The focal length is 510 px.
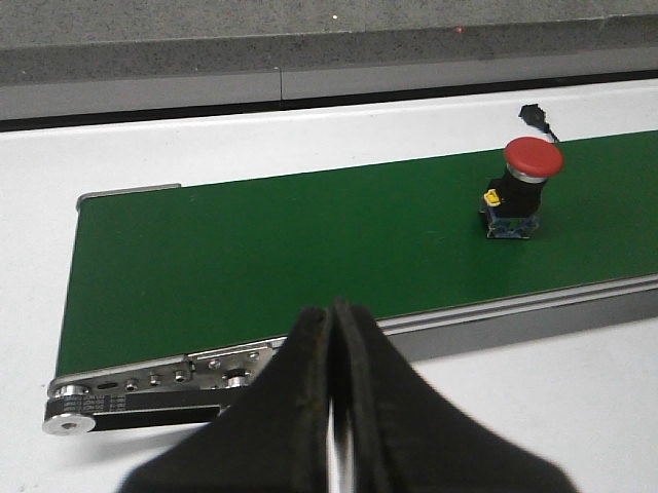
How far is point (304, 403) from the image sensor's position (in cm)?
7.3

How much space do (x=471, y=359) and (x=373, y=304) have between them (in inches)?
4.32

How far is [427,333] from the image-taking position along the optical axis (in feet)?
1.181

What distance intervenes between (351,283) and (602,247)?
0.644 feet

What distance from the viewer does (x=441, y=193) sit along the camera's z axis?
41.6 cm

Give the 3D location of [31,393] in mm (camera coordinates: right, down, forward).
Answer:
(-212, 119, 363)

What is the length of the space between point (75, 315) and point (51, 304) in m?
0.102

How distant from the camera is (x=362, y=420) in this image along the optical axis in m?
0.072

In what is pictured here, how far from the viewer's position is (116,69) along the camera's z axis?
519 mm

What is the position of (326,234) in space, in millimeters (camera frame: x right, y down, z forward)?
(-3, 7, 383)

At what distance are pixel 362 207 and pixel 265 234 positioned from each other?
80mm

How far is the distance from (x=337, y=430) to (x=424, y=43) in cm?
52.2

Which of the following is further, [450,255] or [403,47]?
[403,47]

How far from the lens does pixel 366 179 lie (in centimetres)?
42.5

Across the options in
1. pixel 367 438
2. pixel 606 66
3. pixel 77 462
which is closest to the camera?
pixel 367 438

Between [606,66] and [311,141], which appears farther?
[606,66]

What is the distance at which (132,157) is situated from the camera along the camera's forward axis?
1.737ft

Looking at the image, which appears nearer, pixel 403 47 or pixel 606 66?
pixel 403 47

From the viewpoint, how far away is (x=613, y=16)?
1.896 feet

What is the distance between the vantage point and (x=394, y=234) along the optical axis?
385 mm

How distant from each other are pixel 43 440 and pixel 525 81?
2.033 ft

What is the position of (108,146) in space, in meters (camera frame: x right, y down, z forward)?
(-0.234, -0.084, 0.539)

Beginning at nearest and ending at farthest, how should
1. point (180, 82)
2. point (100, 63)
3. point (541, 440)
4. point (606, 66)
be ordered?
1. point (541, 440)
2. point (100, 63)
3. point (180, 82)
4. point (606, 66)
